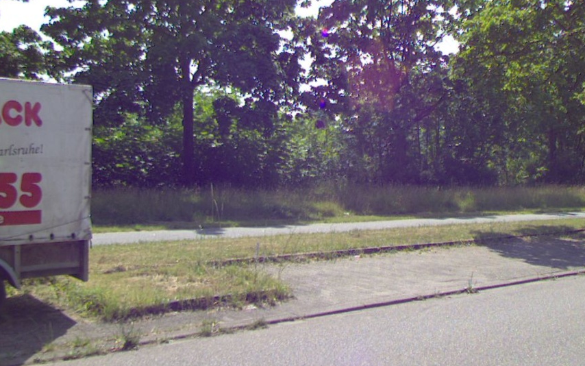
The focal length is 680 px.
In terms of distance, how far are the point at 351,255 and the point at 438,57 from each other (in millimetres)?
18849

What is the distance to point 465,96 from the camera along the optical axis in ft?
107

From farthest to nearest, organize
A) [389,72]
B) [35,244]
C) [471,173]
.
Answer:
1. [471,173]
2. [389,72]
3. [35,244]

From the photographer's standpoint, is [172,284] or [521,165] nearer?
[172,284]

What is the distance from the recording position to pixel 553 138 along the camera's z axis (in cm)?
4365

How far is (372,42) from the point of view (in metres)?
28.3

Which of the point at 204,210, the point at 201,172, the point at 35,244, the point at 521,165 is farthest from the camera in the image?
the point at 521,165

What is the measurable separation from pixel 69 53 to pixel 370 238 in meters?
16.6

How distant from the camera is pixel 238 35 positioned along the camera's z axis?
20.8 metres

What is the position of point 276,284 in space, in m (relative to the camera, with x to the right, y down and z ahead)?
(-0.19, 1.18, 8.31)

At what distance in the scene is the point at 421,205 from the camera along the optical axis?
869 inches

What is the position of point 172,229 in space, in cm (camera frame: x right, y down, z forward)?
(-245, 92, 1408)

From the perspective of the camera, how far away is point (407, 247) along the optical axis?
42.0 feet

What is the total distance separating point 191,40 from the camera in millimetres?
20974

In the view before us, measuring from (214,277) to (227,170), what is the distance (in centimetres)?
2086

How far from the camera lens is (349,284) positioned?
9.23 meters

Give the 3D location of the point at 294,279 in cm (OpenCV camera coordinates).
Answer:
(4, 128, 941)

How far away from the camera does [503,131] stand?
32.7 metres

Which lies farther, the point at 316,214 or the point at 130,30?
the point at 130,30

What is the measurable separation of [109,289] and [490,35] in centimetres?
1399

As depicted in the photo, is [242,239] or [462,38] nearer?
[242,239]

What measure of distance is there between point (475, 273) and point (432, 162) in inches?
1067

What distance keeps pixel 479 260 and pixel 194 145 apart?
18427 mm
